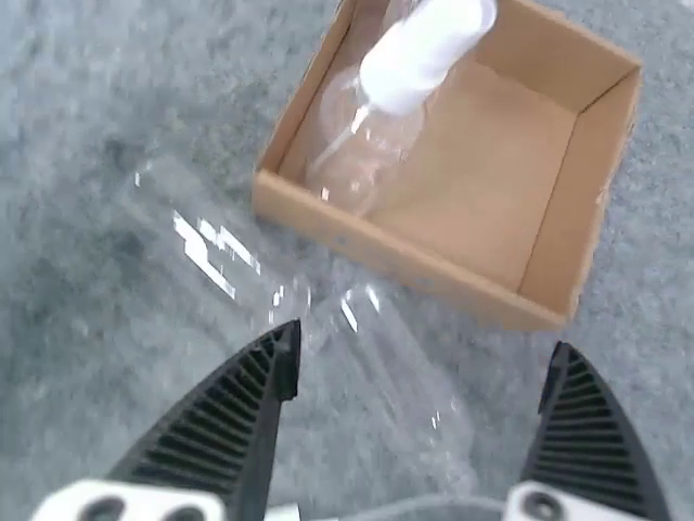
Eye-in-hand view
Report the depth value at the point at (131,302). About 23.8 cm
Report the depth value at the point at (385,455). About 24.4 cm
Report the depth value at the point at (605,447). About 9.0 cm
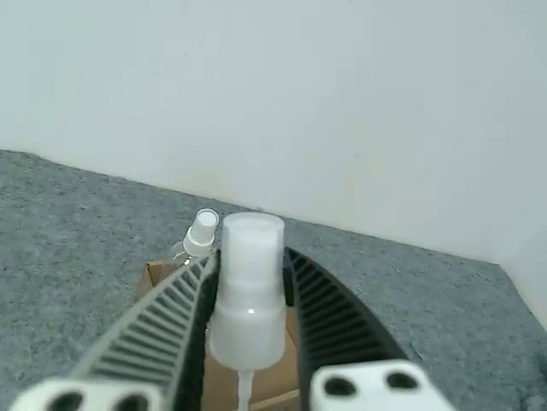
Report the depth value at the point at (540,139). About 66.2 cm
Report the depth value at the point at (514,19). About 52.0 cm
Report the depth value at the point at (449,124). About 62.7 cm
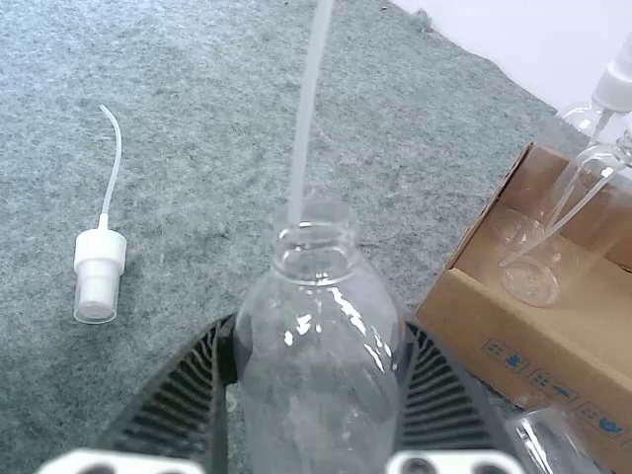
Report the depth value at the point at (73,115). About 28.5 cm
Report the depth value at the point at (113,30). About 35.3 cm
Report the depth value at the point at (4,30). About 32.7 cm
